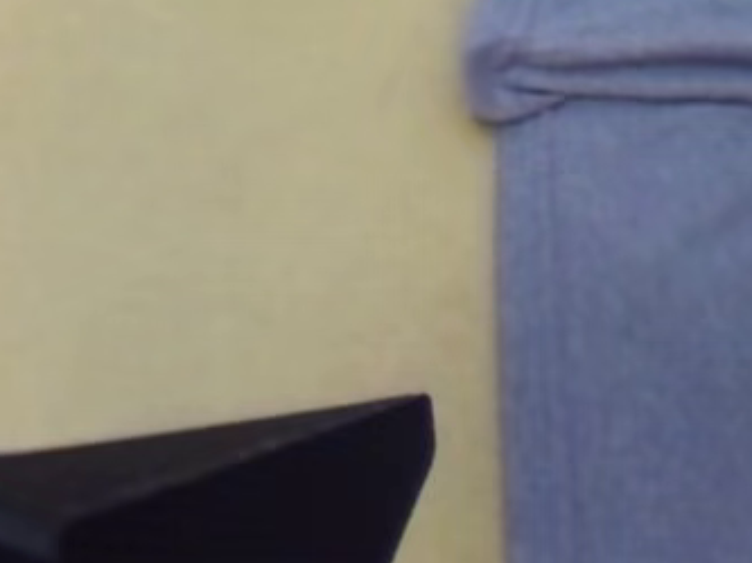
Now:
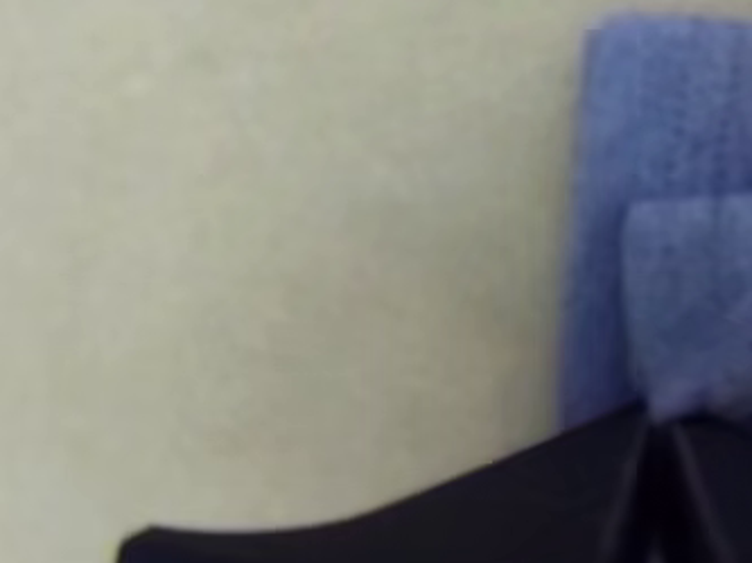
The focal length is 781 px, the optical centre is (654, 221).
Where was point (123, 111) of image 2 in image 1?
out of view
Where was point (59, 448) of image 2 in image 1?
[240, 26]
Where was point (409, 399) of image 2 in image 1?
[421, 24]
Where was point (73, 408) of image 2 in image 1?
[255, 11]
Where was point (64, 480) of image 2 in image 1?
[237, 39]
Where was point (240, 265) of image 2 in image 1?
out of view
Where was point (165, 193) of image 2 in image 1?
out of view
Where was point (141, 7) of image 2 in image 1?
out of view
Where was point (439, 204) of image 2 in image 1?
out of view
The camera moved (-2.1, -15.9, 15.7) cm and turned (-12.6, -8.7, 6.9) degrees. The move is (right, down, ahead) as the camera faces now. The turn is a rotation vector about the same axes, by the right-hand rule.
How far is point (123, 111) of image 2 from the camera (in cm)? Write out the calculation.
Match in image 1: out of view, so can't triangulate
Depth ≈ 12.1 cm
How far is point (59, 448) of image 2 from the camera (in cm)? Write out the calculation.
Match in image 1: (240, 26)
Lens distortion: too large to triangulate
Depth ≈ 10.9 cm
